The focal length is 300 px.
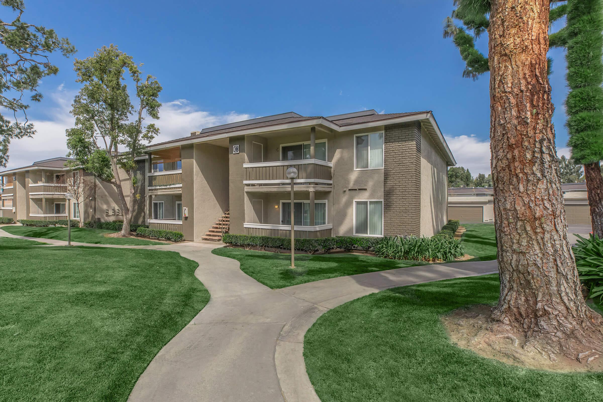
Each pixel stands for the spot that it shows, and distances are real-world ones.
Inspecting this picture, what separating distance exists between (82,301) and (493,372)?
661 centimetres

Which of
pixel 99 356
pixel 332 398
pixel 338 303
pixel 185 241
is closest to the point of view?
pixel 332 398

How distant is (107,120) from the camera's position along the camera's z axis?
18.2 metres

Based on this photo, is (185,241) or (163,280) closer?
(163,280)

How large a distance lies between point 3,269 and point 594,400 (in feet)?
34.6

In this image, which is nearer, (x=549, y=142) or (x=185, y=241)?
(x=549, y=142)

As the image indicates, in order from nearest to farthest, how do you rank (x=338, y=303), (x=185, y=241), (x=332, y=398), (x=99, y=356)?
1. (x=332, y=398)
2. (x=99, y=356)
3. (x=338, y=303)
4. (x=185, y=241)

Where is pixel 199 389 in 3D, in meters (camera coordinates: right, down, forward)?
(-1.19, 2.19, 3.48)

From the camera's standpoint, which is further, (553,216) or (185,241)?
(185,241)

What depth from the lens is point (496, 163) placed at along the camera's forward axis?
161 inches

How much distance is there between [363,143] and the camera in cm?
1393

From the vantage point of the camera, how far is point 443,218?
22.3 metres

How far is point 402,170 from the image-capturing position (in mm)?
12828

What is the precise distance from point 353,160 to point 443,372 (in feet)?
37.3

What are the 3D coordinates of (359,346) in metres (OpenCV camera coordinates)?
(0.82, 2.06, 4.22)

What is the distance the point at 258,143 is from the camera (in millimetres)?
16125

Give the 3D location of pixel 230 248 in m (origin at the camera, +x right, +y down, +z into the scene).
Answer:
(-3.41, 2.31, 14.40)

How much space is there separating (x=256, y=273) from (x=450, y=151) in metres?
17.3

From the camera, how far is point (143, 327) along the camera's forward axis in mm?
4984

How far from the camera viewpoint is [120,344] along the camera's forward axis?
4.30 meters

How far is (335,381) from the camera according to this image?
3.52m

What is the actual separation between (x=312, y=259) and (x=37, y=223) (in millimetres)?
30308

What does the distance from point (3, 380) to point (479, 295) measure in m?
7.26
